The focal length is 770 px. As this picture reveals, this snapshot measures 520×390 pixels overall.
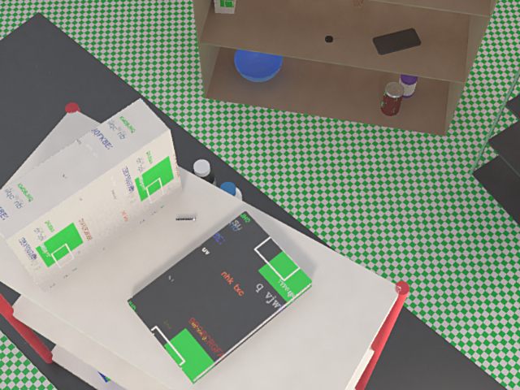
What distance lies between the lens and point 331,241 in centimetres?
251.4

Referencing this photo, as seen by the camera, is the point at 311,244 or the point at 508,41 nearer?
the point at 311,244

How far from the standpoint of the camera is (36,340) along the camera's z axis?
1268mm

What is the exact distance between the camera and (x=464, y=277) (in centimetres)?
245.2

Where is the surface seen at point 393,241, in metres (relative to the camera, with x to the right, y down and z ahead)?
(0.437, 0.153, 2.512)

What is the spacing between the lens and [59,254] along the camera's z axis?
875 mm

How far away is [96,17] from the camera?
2966 mm

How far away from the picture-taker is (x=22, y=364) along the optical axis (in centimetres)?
233.2

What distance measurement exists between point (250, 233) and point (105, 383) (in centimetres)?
55.9

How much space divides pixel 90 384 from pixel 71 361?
0.055 meters

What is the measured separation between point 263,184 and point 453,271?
68.9cm

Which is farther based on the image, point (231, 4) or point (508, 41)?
point (508, 41)

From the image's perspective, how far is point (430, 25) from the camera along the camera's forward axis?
8.298 ft

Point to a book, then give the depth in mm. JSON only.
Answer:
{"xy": [219, 296], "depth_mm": 894}

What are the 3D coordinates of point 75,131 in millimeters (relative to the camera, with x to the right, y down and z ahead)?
(-245, -85, 1021)

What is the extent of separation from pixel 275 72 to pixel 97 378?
163.0 cm

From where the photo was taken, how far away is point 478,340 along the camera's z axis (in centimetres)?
235.6

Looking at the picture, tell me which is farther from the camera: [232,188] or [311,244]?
[232,188]
